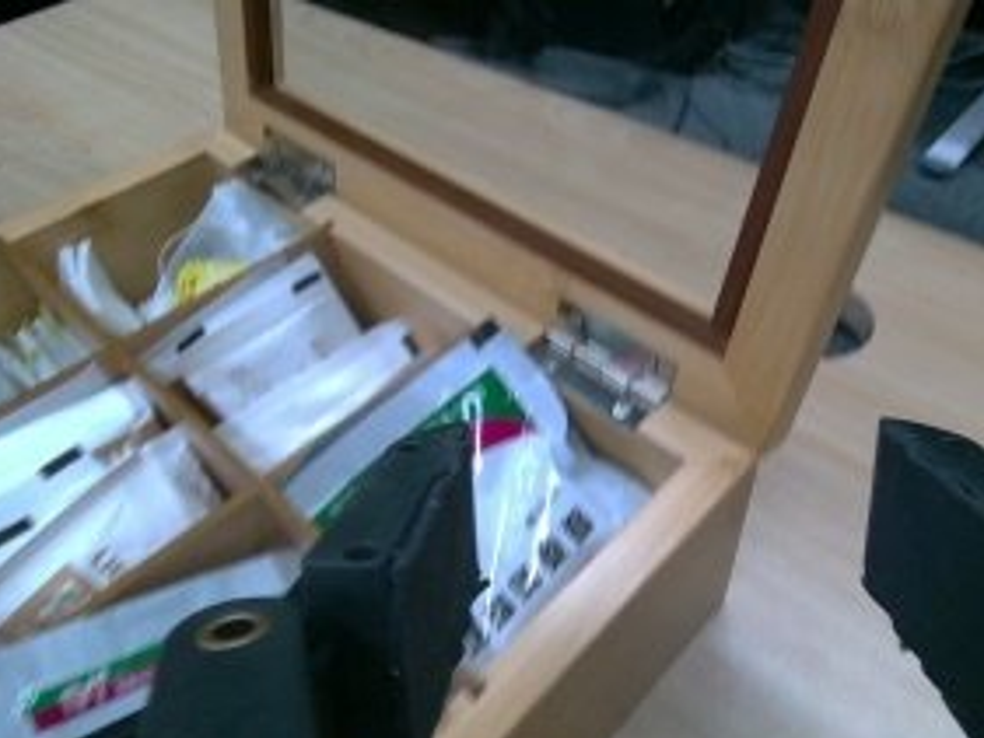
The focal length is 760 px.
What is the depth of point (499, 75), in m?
0.45
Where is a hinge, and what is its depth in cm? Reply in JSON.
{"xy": [618, 375], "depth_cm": 19.2}
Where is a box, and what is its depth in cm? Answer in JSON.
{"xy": [628, 271], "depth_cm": 19.4}
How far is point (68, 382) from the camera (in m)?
0.19
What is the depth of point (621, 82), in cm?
160.3
